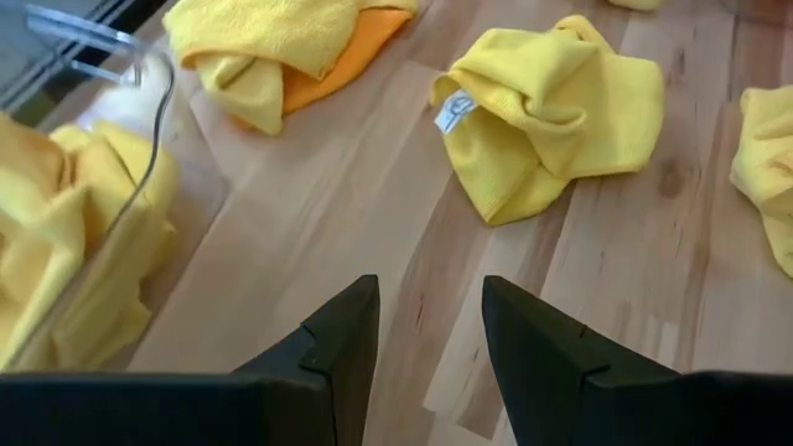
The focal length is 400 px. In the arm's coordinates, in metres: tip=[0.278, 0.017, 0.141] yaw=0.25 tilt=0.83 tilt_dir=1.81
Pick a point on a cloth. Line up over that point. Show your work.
Cloth: pixel (78, 192)
Where the gripper would land: (415, 374)
Error right in the image ≈ -0.165 m
Error up in the image ≈ 0.071 m
Image right, in the arm's axes = (cos(yaw), sin(yaw)) = (cos(0.25), sin(0.25)) = (0.969, 0.247)
Image up, in the arm's axes = (-sin(yaw), cos(yaw)) = (-0.247, 0.969)
Move = error right × image right + error up × image up = -0.165 × (0.969, 0.247) + 0.071 × (-0.247, 0.969) = (-0.177, 0.028) m
New position = tip + move = (0.278, 0.017) + (-0.177, 0.028) = (0.101, 0.045) m
Distance to move = √((-0.177)² + 0.028²) = 0.179 m
Already lined up (within 0.02 m)? 0.179 ≥ 0.02, so no
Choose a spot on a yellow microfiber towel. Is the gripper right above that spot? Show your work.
Yellow microfiber towel: pixel (558, 124)
Where the gripper would land: (415, 374)
Error right in the image ≈ 0.096 m
Error up in the image ≈ 0.150 m
Image right, in the arm's axes = (cos(yaw), sin(yaw)) = (cos(0.25), sin(0.25)) = (0.969, 0.247)
Image up, in the arm's axes = (-sin(yaw), cos(yaw)) = (-0.247, 0.969)
Move = error right × image right + error up × image up = 0.096 × (0.969, 0.247) + 0.150 × (-0.247, 0.969) = (0.056, 0.169) m
New position = tip + move = (0.278, 0.017) + (0.056, 0.169) = (0.334, 0.186) m
Distance to move = √(0.056² + 0.169²) = 0.178 m
Lined up (within 0.02 m)? 0.178 ≥ 0.02, so no
